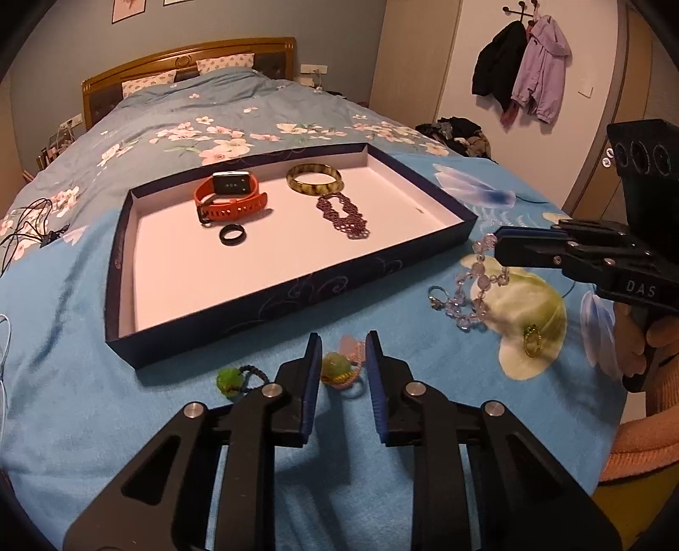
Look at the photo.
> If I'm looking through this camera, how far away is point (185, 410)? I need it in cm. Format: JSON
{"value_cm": 6.2}
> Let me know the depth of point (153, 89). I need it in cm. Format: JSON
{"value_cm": 105.8}
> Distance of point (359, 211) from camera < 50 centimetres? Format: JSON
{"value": true}
